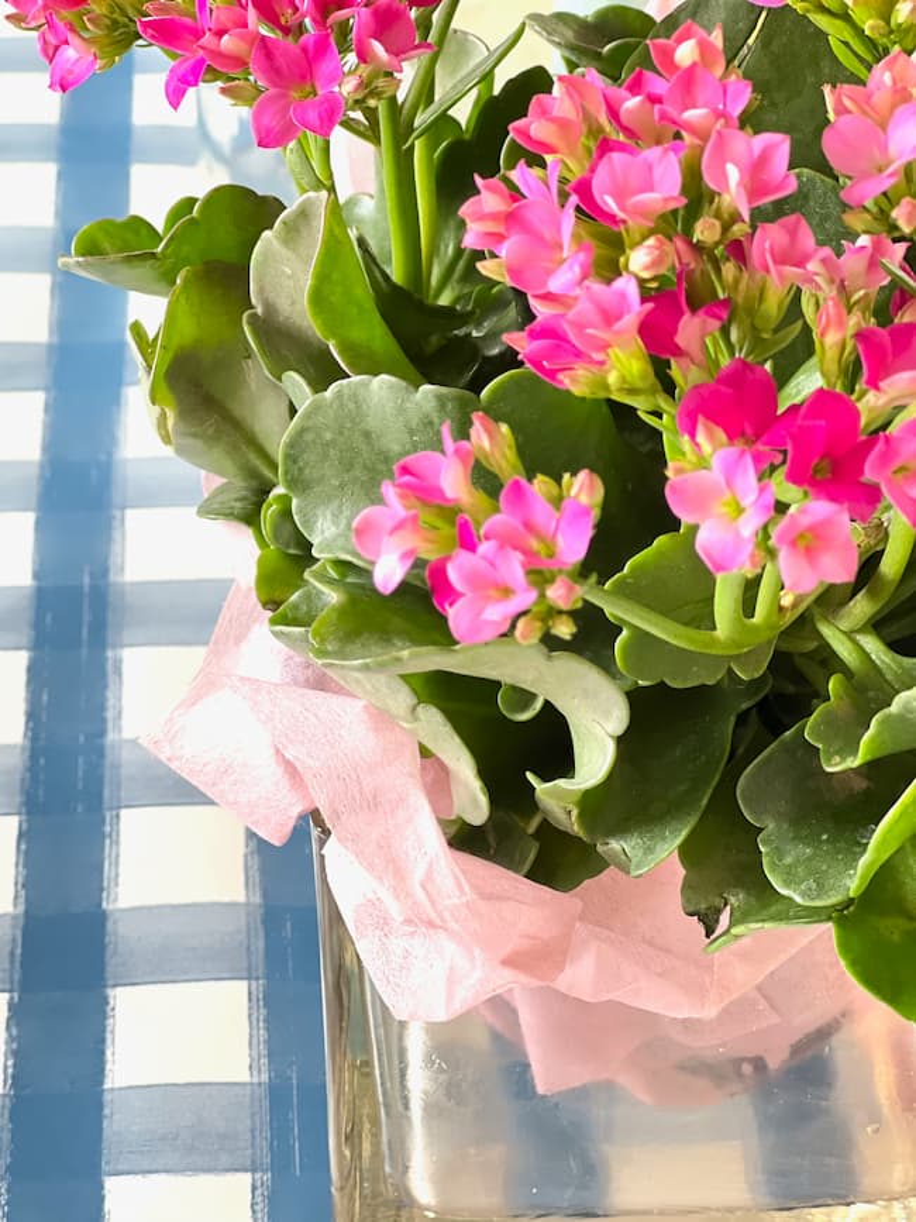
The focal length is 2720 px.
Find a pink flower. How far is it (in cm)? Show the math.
Location: (832, 453)
Opposite edges: (812, 395), (860, 520)
Apparent size = sqrt((860 - 812)^2 + (520 - 395)^2) = 134 px
Actual size: about 1.9 cm
Distance = focal length * actual size / apparent size = 2720 * 1.9 / 134 = 38.6 cm
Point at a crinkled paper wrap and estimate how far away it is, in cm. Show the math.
Location: (474, 901)
Opposite edges: (181, 704), (778, 1059)
Apparent size = sqrt((778 - 181)^2 + (1059 - 704)^2) = 695 px
Actual size: about 13.0 cm
Distance = focal length * actual size / apparent size = 2720 * 13.0 / 695 = 50.9 cm
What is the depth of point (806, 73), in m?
0.484
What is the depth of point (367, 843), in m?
0.493
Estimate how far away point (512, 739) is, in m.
0.480
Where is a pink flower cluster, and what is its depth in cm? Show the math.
Location: (627, 216)
Opposite edges: (551, 379), (715, 30)
Apparent size = sqrt((715 - 551)^2 + (379 - 30)^2) = 386 px
Actual size: about 5.5 cm
Distance = focal length * actual size / apparent size = 2720 * 5.5 / 386 = 38.8 cm
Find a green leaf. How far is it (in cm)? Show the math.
Location: (217, 379)
Opposite edges: (192, 269), (240, 481)
Apparent size = sqrt((240 - 192)^2 + (481 - 269)^2) = 217 px
Actual size: about 3.9 cm
Distance = focal length * actual size / apparent size = 2720 * 3.9 / 217 = 48.9 cm
